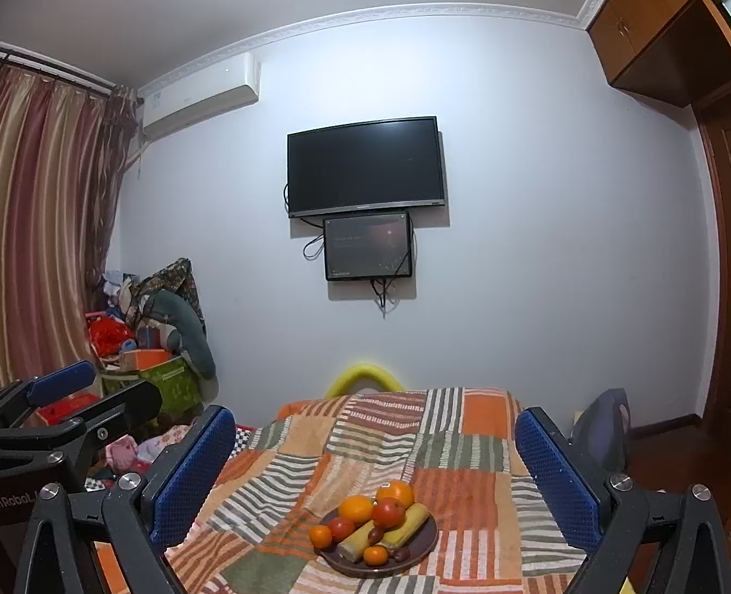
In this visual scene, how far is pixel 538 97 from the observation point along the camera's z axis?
132.0 centimetres

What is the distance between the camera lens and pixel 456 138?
56.11 inches

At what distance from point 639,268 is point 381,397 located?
1488 millimetres

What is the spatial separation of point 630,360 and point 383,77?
1952 mm

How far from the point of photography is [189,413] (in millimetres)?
1631

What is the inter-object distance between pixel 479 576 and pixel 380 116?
1.728 m

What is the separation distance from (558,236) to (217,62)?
219.9 centimetres

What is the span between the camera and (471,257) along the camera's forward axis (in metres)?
1.459

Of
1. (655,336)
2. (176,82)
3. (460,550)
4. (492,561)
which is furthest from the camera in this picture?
(176,82)

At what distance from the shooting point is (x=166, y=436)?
41.46 inches

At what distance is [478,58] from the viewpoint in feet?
4.450

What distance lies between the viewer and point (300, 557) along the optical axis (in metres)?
0.379

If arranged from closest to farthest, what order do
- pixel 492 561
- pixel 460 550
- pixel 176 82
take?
pixel 492 561
pixel 460 550
pixel 176 82

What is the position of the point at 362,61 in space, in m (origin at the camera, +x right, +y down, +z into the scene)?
(-0.023, -1.262, 1.470)

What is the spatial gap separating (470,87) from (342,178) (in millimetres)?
813

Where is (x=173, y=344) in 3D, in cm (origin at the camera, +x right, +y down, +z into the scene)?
(-102.4, 23.7, 156.0)

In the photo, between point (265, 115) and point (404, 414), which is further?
point (265, 115)

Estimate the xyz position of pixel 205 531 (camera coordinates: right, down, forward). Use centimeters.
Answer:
(-28.1, 39.6, 42.1)

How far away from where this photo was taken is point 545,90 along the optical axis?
1307 mm

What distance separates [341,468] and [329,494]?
94 millimetres

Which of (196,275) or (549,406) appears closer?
(549,406)

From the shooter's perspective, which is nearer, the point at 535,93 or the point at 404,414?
the point at 404,414

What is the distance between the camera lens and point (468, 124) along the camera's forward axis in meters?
1.407
